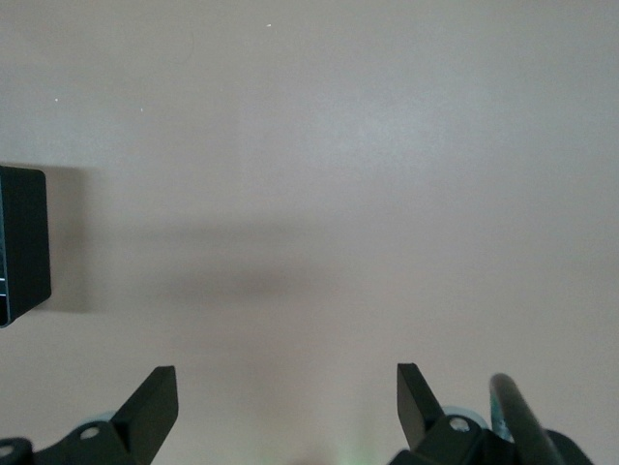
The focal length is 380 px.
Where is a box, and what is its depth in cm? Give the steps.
Pixel: (20, 243)
Endpoints: (25, 169), (25, 313)
Size in pixels = 313 - 169 = 144 px
Physical size ≈ 22.4 cm
Distance from the camera = focal length · physical size / size in pixels = 380 · 22.4 / 144 = 59.1 cm
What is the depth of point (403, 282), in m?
0.64
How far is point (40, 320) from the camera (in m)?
0.67
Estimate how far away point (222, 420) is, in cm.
69.5
